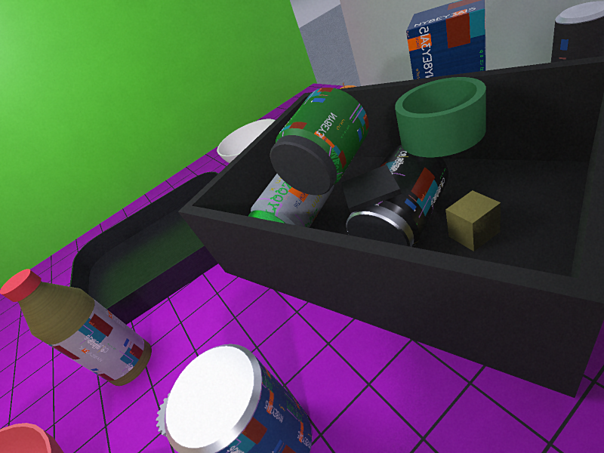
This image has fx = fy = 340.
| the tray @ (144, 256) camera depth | 59.7 centimetres |
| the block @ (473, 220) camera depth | 33.9 centimetres |
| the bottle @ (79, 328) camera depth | 34.7 centimetres |
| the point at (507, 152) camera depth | 44.0 centimetres |
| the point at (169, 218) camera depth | 66.7 centimetres |
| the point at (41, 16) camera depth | 60.0 centimetres |
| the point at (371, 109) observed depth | 50.4 centimetres |
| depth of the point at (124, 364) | 39.0 centimetres |
